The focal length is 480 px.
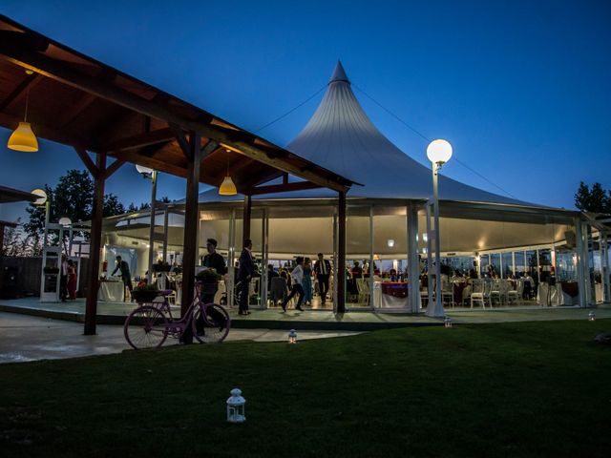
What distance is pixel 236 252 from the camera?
1384 cm

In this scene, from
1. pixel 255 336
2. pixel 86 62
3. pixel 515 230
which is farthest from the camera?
pixel 515 230

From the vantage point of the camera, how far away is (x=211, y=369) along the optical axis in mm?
4922

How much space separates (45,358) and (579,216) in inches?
590

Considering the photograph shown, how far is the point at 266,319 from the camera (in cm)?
955

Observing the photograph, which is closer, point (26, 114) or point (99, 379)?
point (99, 379)

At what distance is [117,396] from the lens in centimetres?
379

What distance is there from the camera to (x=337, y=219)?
1289 centimetres

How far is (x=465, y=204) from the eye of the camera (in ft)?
43.1

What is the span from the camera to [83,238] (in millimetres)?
29953

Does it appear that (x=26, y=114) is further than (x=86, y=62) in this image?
Yes

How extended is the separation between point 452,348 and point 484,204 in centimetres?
781

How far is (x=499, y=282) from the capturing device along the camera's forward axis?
559 inches

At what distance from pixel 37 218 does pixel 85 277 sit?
17265mm

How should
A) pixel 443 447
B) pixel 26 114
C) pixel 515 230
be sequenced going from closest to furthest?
1. pixel 443 447
2. pixel 26 114
3. pixel 515 230

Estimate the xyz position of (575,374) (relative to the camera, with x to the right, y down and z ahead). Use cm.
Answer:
(270, 146, 480)

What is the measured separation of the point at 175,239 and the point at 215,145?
8877 millimetres

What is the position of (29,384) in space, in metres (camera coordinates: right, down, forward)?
(-2.39, 1.34, 4.14)

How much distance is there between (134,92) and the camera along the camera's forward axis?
6.16 m

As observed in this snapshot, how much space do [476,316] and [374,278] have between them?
3.24 m

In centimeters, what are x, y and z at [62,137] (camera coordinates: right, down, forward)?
(-376, -141, 743)

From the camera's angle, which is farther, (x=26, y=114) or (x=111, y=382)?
(x=26, y=114)

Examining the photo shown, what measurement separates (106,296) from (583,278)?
15002mm
